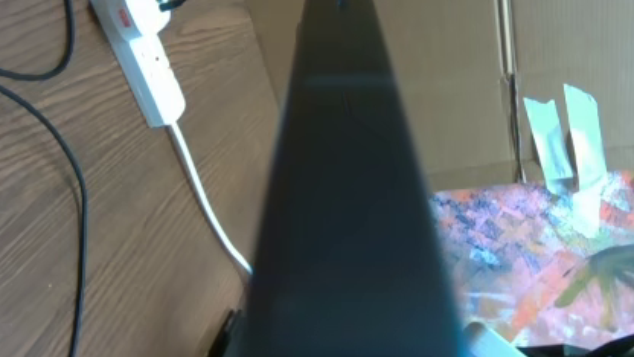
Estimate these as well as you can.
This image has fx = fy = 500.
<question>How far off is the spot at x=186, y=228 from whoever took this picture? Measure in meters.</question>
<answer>Approximately 0.636m</answer>
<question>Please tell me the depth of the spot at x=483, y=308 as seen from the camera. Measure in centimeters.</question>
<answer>Approximately 113.4cm</answer>
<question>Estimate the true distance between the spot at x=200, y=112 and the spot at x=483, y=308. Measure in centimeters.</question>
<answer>Approximately 80.5cm</answer>
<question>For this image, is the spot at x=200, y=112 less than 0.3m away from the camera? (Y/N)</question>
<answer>N</answer>
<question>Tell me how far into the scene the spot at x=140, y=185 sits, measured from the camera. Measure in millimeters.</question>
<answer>Approximately 565mm</answer>
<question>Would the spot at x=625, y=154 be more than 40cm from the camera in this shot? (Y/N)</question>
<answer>Y</answer>
